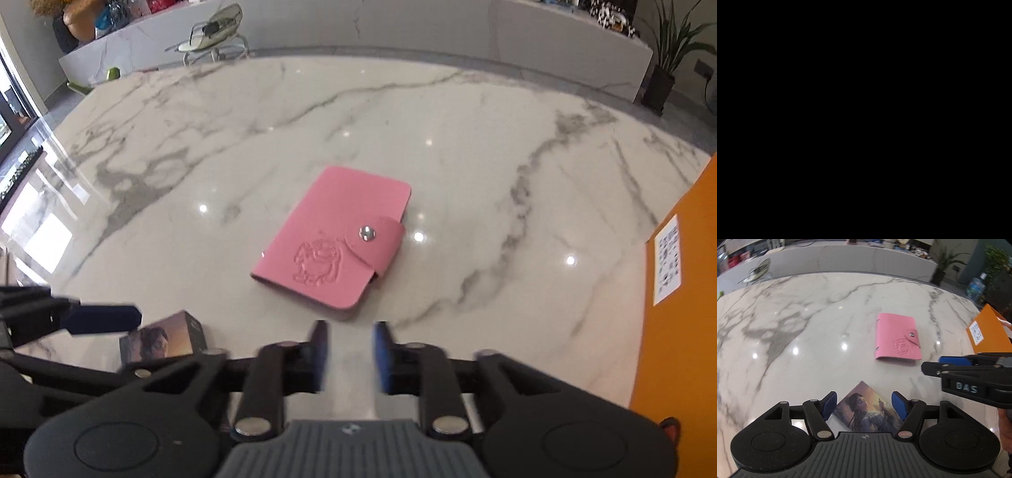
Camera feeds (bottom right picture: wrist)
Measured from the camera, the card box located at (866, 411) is 174 mm away.
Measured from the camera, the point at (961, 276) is 1516 mm away.
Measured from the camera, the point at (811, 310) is 258 mm away.
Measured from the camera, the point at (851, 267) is 1151 mm away.
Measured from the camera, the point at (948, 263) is 1154 mm away.
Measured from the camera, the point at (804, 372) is 191 mm away.
